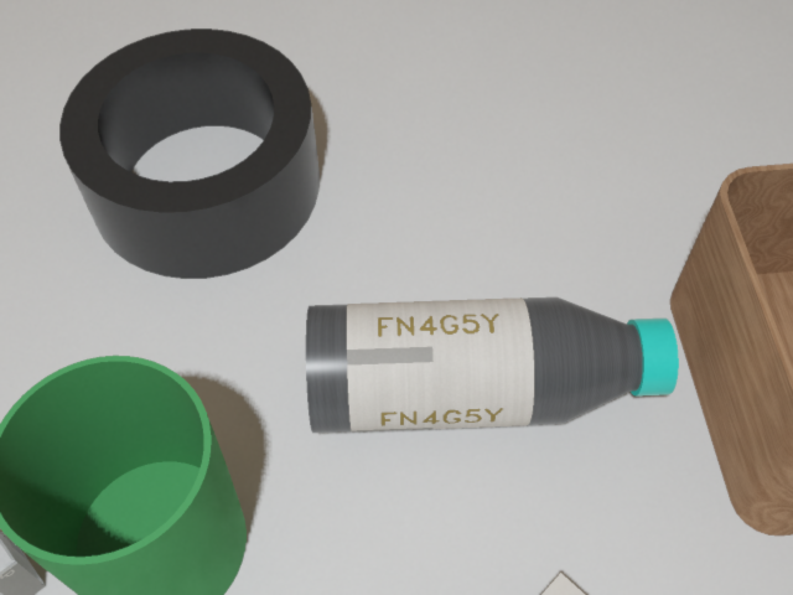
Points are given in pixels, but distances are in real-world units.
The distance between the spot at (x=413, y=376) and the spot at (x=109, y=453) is 11 centimeters.
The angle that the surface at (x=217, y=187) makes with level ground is 0 degrees.
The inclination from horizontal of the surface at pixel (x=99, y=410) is 89 degrees.
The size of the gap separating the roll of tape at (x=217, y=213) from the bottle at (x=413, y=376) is 5 centimeters.
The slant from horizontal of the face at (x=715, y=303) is 90 degrees.
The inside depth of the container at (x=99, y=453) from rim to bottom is 8 centimeters.
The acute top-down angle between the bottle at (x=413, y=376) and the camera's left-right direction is 2 degrees.
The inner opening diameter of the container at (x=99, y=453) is 6 centimeters.
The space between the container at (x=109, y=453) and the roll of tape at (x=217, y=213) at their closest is 9 centimeters.
